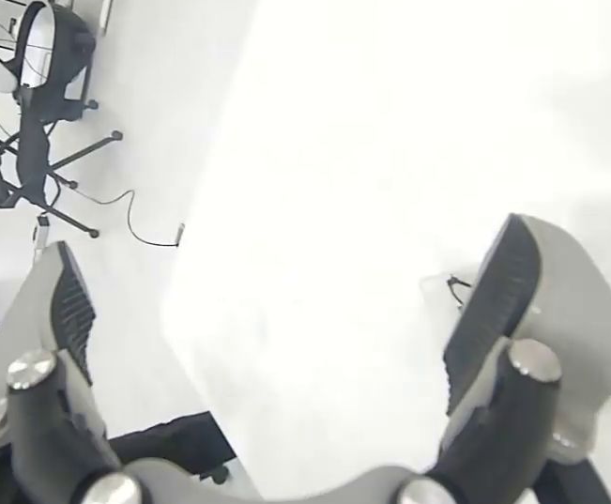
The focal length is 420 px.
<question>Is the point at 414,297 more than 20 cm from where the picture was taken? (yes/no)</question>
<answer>Yes</answer>
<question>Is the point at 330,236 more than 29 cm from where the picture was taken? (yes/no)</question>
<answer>Yes</answer>
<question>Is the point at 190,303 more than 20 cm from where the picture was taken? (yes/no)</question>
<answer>Yes</answer>
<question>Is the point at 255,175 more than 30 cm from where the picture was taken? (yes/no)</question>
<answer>Yes</answer>
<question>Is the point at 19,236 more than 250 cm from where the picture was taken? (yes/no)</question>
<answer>Yes</answer>
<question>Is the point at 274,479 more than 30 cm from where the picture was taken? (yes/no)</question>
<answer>Yes</answer>
